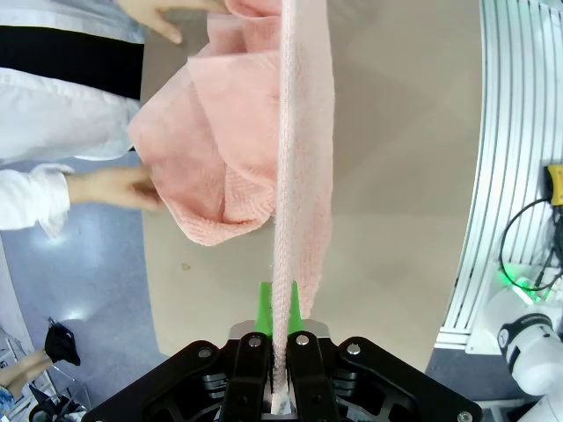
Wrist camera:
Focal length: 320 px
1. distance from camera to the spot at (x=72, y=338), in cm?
219.9 cm, roughly.
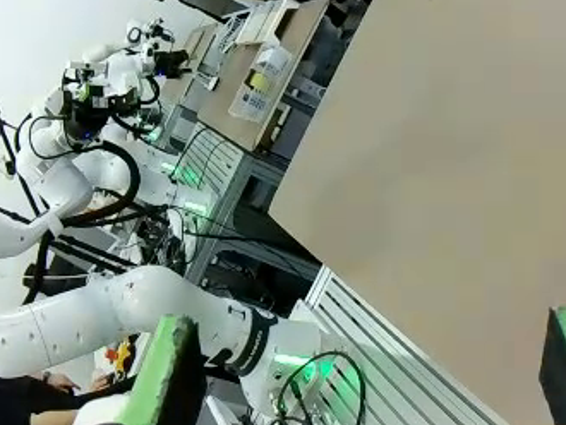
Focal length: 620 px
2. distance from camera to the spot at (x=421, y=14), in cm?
102.5 cm, roughly.
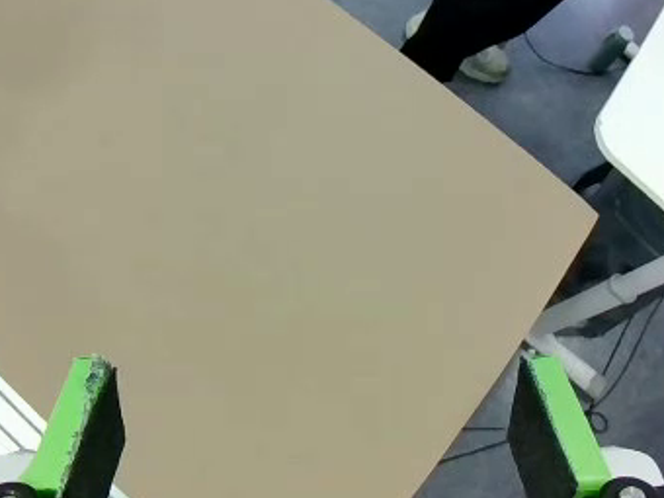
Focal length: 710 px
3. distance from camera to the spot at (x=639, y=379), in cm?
176.8 cm, roughly.
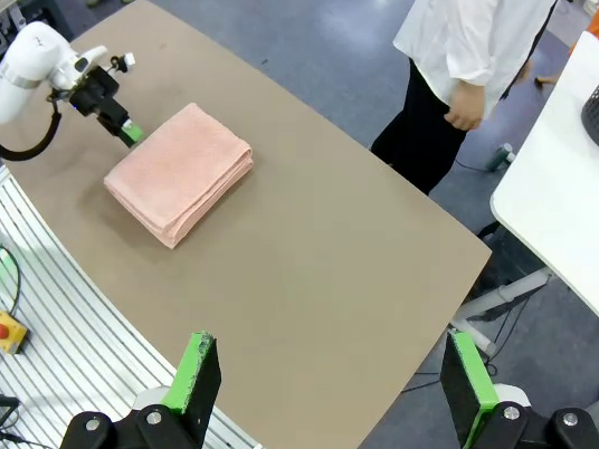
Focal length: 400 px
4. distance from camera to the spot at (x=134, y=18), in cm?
98.8 cm, roughly.
